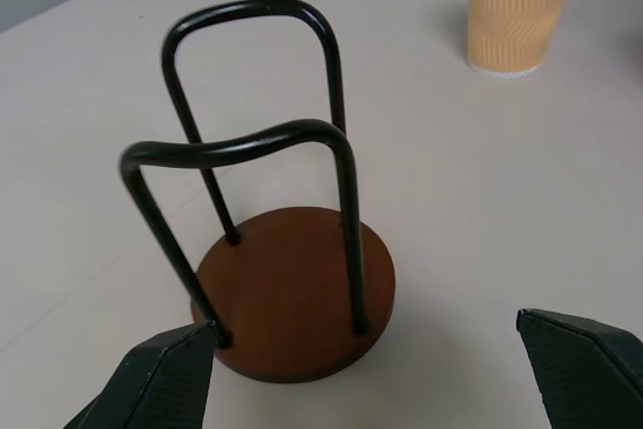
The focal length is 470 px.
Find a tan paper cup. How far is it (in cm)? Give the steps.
Location: (512, 22)
Edges: (468, 34), (553, 34)
Size in pixels = 553 − 468 = 85 px
True size ≈ 5.5 cm
Depth = focal length × true size / size in pixels = 470 × 5.5 / 85 = 30.4 cm
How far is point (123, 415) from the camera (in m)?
0.064
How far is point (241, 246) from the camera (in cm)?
24.7
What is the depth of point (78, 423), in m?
0.065
